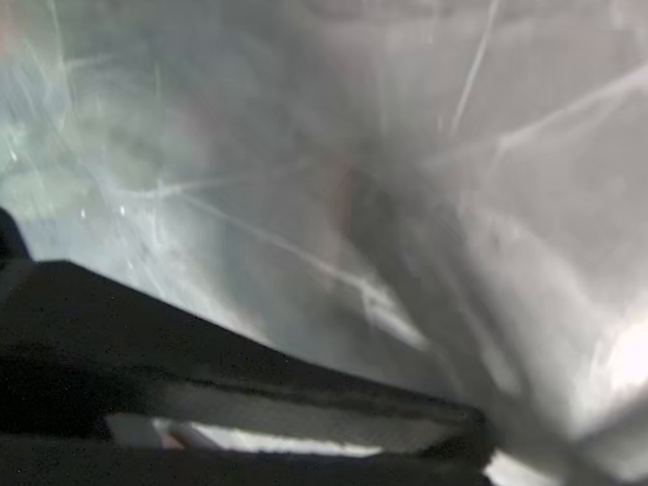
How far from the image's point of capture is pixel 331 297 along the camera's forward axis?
135 mm

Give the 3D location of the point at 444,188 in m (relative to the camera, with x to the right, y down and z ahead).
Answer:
(0.020, -0.009, 0.097)

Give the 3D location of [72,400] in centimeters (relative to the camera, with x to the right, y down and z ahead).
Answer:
(-3.3, 2.1, 10.1)

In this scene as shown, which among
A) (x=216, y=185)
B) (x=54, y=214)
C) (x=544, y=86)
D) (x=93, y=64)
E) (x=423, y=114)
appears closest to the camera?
(x=544, y=86)

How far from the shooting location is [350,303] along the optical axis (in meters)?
0.129

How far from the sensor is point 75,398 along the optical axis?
0.331ft

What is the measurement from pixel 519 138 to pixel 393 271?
4.1 centimetres

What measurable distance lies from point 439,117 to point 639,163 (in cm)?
3.7

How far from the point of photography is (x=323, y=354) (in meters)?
0.145

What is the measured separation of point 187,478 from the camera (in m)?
0.087

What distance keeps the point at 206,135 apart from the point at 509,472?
0.107m

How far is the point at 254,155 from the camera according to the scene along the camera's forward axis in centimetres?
14.5

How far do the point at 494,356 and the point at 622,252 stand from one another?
34mm

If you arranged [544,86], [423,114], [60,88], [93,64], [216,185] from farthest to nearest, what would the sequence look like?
[60,88], [93,64], [216,185], [423,114], [544,86]

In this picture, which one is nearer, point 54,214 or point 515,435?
point 515,435

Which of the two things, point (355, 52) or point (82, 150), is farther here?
point (82, 150)

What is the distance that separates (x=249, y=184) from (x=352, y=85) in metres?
0.048

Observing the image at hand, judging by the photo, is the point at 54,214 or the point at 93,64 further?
the point at 54,214

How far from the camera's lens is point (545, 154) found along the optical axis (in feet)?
0.256

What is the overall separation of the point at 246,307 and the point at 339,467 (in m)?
0.083

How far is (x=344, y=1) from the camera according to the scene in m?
0.106

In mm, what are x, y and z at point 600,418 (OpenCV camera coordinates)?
(42, 27, 82)

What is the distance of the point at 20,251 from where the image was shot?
0.461ft
